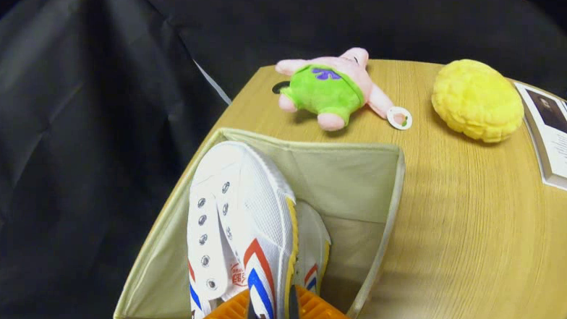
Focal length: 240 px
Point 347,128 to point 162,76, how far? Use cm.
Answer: 76.8 cm
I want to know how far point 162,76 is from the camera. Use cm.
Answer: 81.2 cm
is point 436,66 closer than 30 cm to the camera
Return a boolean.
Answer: False
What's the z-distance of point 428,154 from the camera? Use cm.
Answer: 35.5 cm
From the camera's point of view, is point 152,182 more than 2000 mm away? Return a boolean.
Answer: False
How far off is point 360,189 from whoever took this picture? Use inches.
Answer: 10.0 in
